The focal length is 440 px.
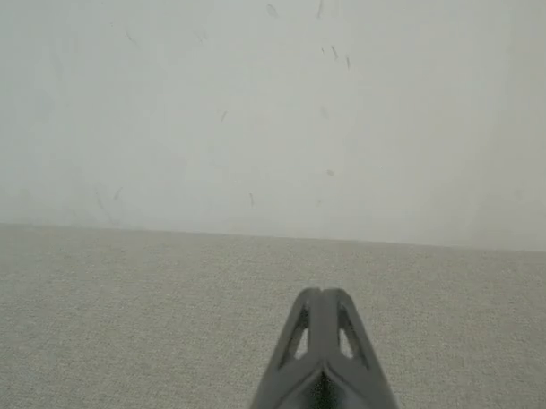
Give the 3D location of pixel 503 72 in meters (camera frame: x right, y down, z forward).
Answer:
(0.289, -0.166, 0.537)

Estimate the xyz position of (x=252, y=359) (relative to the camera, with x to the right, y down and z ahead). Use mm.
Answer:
(-15, 115, 323)

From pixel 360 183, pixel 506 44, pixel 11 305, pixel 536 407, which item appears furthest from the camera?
pixel 360 183

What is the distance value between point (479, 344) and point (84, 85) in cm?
63.9

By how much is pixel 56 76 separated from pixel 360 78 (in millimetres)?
444

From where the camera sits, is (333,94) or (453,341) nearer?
(453,341)

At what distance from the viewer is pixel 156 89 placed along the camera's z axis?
0.67 metres

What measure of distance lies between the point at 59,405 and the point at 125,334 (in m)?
0.07

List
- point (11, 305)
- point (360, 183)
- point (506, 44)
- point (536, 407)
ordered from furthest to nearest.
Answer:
1. point (360, 183)
2. point (506, 44)
3. point (11, 305)
4. point (536, 407)

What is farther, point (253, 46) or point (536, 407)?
point (253, 46)

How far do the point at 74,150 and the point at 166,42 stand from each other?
249 mm

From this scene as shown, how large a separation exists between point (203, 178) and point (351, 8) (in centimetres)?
33.2

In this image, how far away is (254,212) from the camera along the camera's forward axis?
727 mm

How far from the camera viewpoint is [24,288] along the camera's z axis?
0.43 metres

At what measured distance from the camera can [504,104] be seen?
21.72 inches

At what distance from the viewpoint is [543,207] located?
0.59 m

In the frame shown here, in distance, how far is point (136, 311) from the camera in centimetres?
38.8

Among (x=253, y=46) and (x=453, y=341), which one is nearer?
(x=453, y=341)

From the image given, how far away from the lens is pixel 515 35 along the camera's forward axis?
1.693 feet

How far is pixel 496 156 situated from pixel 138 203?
0.57 meters

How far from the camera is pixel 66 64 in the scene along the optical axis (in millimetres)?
689

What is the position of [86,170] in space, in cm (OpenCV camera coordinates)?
(-30.1, -5.3, 76.9)

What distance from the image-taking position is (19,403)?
30.1 cm
